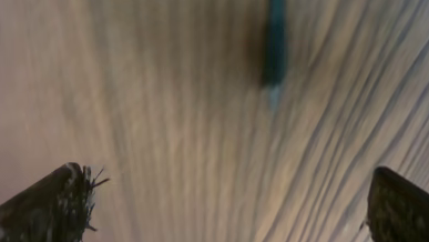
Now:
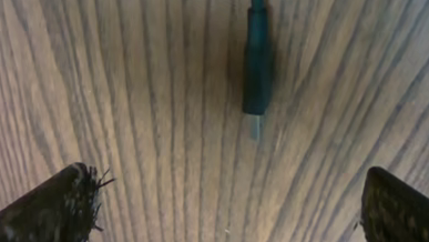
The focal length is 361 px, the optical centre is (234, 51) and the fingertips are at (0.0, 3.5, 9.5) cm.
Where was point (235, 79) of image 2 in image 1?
[254, 56]
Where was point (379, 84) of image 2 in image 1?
[384, 63]
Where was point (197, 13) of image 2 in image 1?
out of view
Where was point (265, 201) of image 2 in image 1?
[278, 172]
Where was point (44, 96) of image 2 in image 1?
[79, 72]
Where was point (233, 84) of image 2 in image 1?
[252, 61]
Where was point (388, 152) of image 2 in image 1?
[392, 126]
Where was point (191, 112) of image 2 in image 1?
[212, 87]
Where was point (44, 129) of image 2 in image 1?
[76, 105]
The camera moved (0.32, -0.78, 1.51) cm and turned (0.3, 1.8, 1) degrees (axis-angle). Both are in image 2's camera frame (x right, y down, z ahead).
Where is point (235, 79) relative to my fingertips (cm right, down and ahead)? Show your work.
In image 1: (254, 56)
Lens distortion: small
Corrected for the turn = (254, 56) rotated by (-0.3, -1.8, -1) degrees = (243, 58)
Shift in y = 58 − 79 = -21 px
Pixels from centre = 58 − 51 = 7 px
Depth = (focal length × move down − pixels from centre × move ahead) ÷ shift = (361 × (-0.78) − 7 × 1.51) ÷ (-21) = (-281.58 − 10.57) ÷ (-21) = -292.15 ÷ (-21) = 13.9 cm
Right of the camera = (x − centre x) × depth ÷ focal length = (235 − 234) × 13.9 ÷ 361 = 0.0 cm
Down from the camera = (y − centre y) × depth ÷ focal length = (79 − 51) × 13.9 ÷ 361 = 1.1 cm
From the fingertips = (right, down, depth) − fingertips = (0.0, 1.1, 13.9) − (0.0, 3.5, 9.5) = (0.0, -2.4, 4.4) cm
Between the fingers? no
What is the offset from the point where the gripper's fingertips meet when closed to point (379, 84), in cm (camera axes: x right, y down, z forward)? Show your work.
In image 1: (384, 63)
Lens distortion: small
Corrected for the turn = (384, 63) rotated by (-0.3, -1.8, -1) degrees = (371, 62)
Shift in y = 62 − 84 = -22 px
Pixels from centre = 62 − 51 = 11 px
Depth = (focal length × move down − pixels from centre × move ahead) ÷ shift = (361 × (-0.78) − 11 × 1.51) ÷ (-22) = (-281.58 − 16.61) ÷ (-22) = -298.19 ÷ (-22) = 13.6 cm
Right of the camera = (x − centre x) × depth ÷ focal length = (379 − 234) × 13.6 ÷ 361 = 5.5 cm
Down from the camera = (y − centre y) × depth ÷ focal length = (84 − 51) × 13.6 ÷ 361 = 1.2 cm
From the fingertips = (right, down, depth) − fingertips = (5.5, 1.2, 13.6) − (0.0, 3.5, 9.5) = (5.5, -2.3, 4.1) cm
Between the fingers? no
